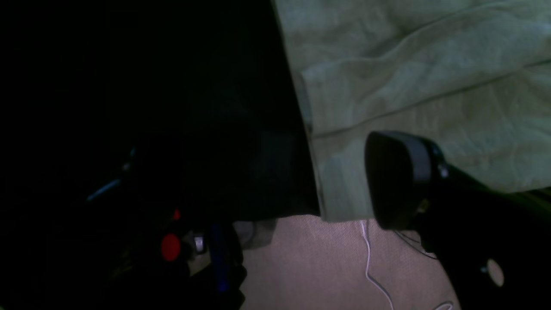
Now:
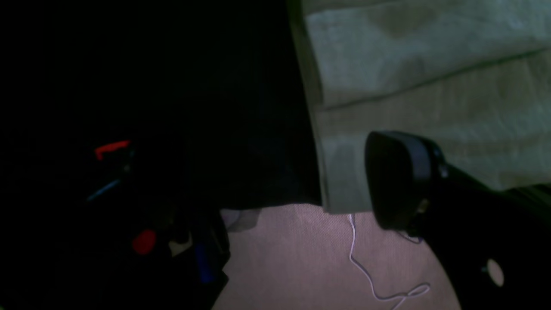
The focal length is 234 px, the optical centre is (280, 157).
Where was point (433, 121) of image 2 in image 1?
hidden
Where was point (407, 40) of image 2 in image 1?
[382, 75]
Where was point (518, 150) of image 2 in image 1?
[487, 162]
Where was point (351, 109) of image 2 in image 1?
[340, 133]
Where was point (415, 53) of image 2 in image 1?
[389, 85]
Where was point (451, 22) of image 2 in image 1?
[417, 60]
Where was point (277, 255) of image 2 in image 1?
[292, 274]
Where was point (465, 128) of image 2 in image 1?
[439, 145]
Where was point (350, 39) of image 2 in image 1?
[335, 77]
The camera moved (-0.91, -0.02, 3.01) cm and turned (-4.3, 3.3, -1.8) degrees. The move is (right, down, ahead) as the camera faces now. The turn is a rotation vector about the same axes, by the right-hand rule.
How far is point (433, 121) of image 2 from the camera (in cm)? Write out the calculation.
Same point in image 1: hidden, so can't triangulate
Estimated depth ~ 14.3 cm
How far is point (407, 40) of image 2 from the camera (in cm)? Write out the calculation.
Same point in image 1: (382, 75)
Lens distortion: small
With the camera's turn undone = (382, 75) rotated by (4.3, -3.3, 1.8) degrees = (372, 60)
Disparity in x = 372 - 407 = -35 px
Pixels from centre = 372 - 280 = 92 px
Depth = (focal length * move right - pixels from centre * move ahead) / disparity = (234 * (-0.91) - 92 * 3.01) / (-35) = (-212.94 - 276.92) / (-35) = -489.86 / (-35) = 14.0 cm
